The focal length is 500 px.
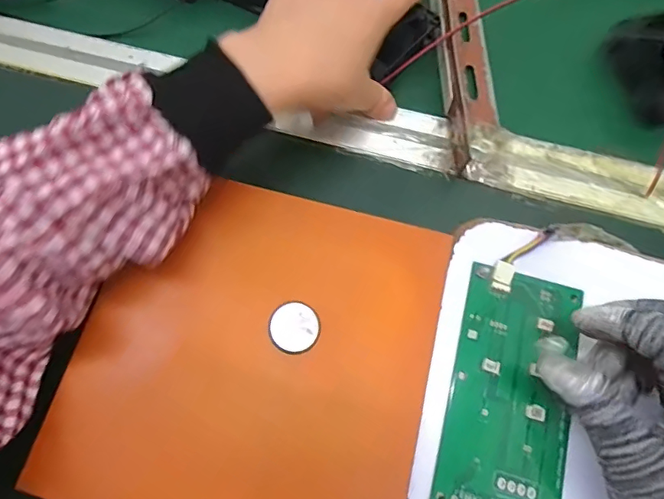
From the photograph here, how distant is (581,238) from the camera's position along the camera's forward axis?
32.2 cm

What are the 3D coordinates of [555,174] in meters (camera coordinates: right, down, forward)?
(0.154, -0.053, 0.354)

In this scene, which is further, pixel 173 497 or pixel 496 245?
pixel 496 245

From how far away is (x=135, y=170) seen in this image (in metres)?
0.236

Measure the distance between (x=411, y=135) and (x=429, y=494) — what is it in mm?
225

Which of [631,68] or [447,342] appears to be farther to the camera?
[631,68]

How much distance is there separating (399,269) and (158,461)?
6.93 inches

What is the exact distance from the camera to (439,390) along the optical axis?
29.7 centimetres

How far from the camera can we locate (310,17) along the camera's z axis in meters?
0.276

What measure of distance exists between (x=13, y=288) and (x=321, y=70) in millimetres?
198

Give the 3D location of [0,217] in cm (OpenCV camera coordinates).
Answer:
(-15.8, -1.5, 22.9)

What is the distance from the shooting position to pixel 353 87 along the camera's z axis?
0.314 m

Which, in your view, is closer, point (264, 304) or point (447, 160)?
point (264, 304)

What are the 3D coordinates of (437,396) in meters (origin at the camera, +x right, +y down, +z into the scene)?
(0.058, 0.081, 0.296)

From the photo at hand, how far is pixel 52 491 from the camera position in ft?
0.894

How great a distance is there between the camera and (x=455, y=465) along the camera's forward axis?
28.8 cm

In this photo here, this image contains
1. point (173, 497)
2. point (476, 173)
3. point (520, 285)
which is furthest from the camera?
point (476, 173)

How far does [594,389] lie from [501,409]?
2.30 inches

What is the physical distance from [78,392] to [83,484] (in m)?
0.048

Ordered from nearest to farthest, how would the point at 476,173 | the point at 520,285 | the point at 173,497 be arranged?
the point at 173,497
the point at 520,285
the point at 476,173

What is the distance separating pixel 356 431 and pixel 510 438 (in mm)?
83

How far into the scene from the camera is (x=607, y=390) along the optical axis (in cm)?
25.2

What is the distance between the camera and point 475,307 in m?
0.309
